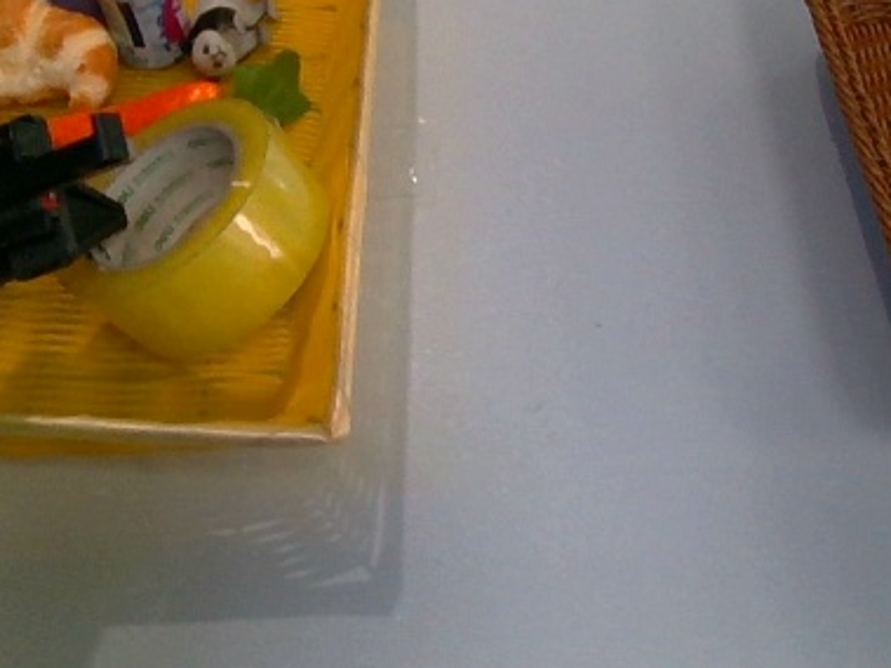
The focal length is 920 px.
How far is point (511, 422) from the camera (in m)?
0.442
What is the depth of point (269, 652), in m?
0.383
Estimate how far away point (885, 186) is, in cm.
44.0
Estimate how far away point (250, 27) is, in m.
0.565
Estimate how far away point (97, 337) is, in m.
0.433
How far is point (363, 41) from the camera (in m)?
0.509
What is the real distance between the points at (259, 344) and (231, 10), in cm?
22.7
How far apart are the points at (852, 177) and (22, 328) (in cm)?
41.3
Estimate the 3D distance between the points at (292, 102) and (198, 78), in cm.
5.5
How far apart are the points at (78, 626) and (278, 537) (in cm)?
8.7
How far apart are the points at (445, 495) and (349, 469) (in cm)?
4.6
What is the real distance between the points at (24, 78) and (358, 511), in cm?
32.7
